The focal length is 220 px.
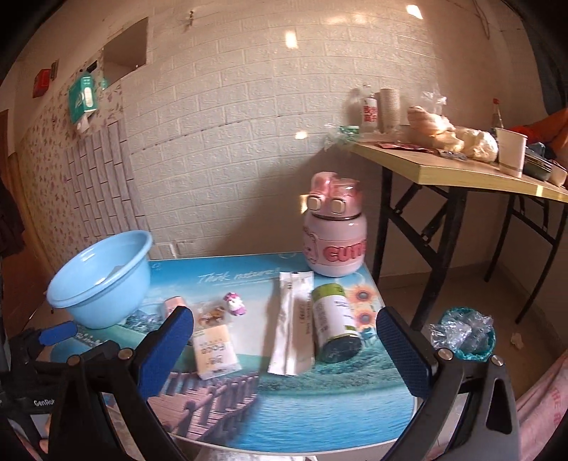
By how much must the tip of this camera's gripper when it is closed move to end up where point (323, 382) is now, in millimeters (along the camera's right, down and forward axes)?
(39, 110, 64)

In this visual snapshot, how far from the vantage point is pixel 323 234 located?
0.320m

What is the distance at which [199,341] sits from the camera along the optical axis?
0.228 m

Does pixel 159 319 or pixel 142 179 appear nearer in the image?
pixel 159 319

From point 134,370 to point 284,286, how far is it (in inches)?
10.84

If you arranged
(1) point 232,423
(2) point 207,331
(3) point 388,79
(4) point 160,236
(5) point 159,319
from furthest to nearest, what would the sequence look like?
(4) point 160,236 → (3) point 388,79 → (5) point 159,319 → (2) point 207,331 → (1) point 232,423

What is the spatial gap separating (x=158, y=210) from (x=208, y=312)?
31.82 inches

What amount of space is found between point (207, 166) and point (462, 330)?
106.8 centimetres

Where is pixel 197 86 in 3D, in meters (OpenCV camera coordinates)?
(-0.334, -0.602, 0.622)

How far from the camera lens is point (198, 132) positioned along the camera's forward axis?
0.719 m

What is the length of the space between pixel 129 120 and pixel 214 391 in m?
1.059

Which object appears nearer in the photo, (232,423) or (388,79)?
(232,423)

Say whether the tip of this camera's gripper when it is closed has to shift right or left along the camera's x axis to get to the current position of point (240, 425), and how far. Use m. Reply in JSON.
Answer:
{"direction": "left", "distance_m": 0.044}

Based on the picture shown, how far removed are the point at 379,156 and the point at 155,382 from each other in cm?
41.4

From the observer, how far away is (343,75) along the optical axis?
59.5cm

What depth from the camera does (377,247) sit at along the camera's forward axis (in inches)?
32.29

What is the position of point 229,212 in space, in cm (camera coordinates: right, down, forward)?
(-23.2, -13.0, 88.5)

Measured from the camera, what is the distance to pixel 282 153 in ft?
2.491

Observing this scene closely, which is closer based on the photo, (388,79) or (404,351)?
(404,351)

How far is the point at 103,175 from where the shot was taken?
0.790m

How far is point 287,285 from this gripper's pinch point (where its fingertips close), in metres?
0.199

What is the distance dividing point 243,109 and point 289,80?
201 millimetres

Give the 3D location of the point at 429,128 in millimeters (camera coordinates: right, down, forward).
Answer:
(325, -258, 356)

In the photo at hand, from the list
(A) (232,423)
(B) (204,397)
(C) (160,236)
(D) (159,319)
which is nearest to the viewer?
(A) (232,423)

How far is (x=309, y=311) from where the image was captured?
11.08 inches

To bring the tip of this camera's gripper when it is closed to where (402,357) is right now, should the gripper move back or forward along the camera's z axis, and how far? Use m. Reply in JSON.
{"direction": "back", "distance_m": 0.054}

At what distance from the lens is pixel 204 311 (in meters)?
0.290
